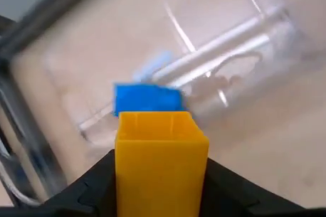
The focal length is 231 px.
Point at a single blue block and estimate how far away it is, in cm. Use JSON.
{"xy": [146, 99], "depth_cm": 19.9}
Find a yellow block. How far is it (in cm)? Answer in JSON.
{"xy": [162, 168], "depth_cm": 8.0}
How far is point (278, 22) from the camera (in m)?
0.191
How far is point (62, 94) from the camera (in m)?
0.266
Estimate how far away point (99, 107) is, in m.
0.253
